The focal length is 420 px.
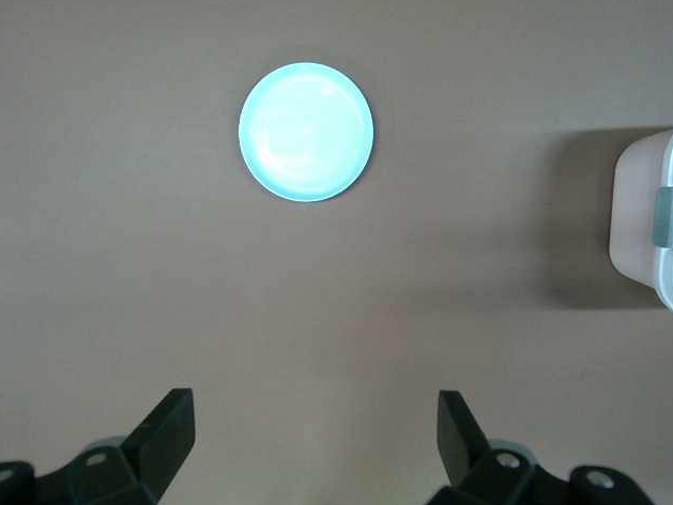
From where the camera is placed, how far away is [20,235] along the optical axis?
2.069 ft

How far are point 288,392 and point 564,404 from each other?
16.87 inches

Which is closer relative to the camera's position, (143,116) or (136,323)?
(143,116)

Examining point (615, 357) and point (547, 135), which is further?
point (615, 357)

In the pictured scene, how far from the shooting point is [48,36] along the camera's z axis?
586 mm

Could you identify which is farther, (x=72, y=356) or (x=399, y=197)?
(x=72, y=356)

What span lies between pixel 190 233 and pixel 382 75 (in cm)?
35.6

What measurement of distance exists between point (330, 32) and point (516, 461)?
587 millimetres

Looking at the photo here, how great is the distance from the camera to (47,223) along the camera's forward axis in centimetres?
62.6

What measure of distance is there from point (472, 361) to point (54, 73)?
0.741 meters

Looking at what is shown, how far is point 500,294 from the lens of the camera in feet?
1.998

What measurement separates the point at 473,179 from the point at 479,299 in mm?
176

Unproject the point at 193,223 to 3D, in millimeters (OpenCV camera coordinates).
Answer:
(-212, -43, 615)

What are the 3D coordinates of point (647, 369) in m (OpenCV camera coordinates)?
(0.472, 0.178, 0.615)

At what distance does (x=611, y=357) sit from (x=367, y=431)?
38.9 cm

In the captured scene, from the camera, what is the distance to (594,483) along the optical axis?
0.305 ft

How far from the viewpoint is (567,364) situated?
2.033 ft

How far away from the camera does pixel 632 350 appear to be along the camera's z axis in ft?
2.007

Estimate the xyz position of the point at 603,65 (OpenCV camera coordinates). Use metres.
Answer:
(0.362, -0.253, 0.555)

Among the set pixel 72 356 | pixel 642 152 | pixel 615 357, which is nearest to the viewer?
pixel 642 152

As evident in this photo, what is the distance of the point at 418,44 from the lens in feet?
1.850

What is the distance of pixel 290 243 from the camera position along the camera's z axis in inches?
24.10

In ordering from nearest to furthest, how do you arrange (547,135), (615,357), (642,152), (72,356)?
(642,152)
(547,135)
(615,357)
(72,356)
